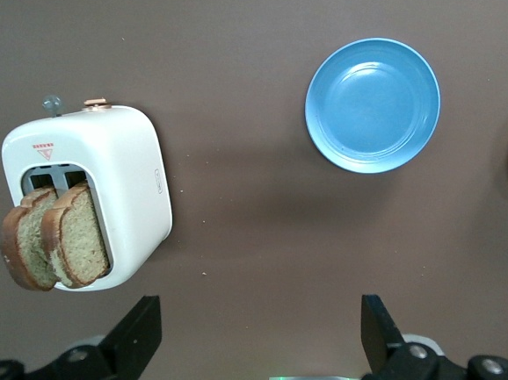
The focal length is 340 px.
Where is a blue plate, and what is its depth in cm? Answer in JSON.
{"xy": [372, 105], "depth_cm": 52.0}
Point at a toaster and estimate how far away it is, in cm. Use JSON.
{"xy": [104, 145], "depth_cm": 39.6}
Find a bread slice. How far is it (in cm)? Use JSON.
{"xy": [30, 269], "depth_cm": 36.4}
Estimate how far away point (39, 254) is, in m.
0.376
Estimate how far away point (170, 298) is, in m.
0.626
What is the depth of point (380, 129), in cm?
52.9
